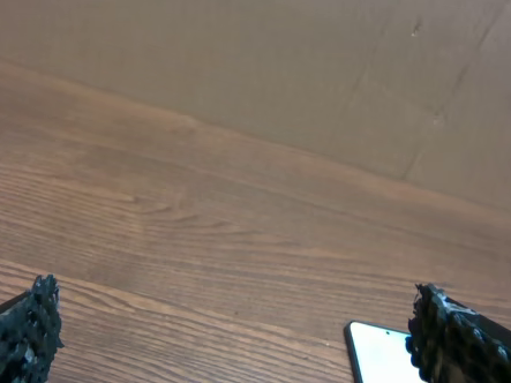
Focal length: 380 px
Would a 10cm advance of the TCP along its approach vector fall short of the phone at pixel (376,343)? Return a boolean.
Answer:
true
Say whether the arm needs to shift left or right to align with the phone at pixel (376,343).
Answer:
right
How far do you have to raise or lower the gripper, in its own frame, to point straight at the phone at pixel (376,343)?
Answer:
down 19.1cm
